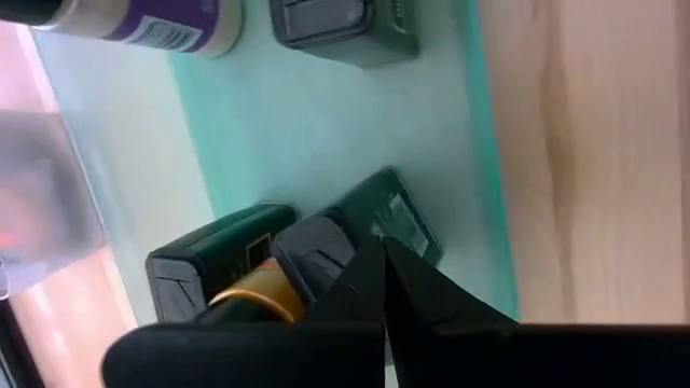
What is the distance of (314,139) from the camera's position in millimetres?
193

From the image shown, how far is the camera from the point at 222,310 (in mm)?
112

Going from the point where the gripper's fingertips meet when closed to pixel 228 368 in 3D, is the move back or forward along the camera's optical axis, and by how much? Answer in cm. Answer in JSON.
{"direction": "back", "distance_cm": 7.4}

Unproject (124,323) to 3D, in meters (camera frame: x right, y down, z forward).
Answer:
(-0.191, 0.108, 0.295)

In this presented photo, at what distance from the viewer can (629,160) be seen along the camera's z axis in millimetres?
146

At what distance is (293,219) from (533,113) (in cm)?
13.2

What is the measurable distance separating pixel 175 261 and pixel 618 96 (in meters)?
0.191

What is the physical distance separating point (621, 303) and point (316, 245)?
5.81 inches

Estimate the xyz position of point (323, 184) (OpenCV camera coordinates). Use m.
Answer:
(-0.014, -0.007, 0.198)

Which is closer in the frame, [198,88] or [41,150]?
[198,88]

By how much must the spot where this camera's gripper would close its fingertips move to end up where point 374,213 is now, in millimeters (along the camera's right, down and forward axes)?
(1, -12, 34)

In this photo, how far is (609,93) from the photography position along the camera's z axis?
5.62 inches

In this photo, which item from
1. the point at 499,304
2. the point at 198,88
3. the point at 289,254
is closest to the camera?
the point at 289,254

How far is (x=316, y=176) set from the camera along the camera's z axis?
19.8cm

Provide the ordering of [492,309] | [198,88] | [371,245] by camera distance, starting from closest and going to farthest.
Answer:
[492,309], [371,245], [198,88]

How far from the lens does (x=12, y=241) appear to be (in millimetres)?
223

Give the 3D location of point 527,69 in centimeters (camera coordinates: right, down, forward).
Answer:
(7.8, -5.6, 15.1)

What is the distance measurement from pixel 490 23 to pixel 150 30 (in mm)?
146

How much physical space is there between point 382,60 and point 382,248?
0.097 meters

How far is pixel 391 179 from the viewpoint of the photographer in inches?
6.78

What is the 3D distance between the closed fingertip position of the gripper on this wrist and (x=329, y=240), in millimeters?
20

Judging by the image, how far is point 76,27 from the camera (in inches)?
4.94

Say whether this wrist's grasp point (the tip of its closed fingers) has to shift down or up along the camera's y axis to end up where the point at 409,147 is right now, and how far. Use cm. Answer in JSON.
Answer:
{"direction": "up", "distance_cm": 4.4}

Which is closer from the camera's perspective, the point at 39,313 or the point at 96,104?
the point at 96,104

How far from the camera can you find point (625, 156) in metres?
0.146

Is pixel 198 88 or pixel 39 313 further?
pixel 39 313

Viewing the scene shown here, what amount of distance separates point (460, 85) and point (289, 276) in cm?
11.5
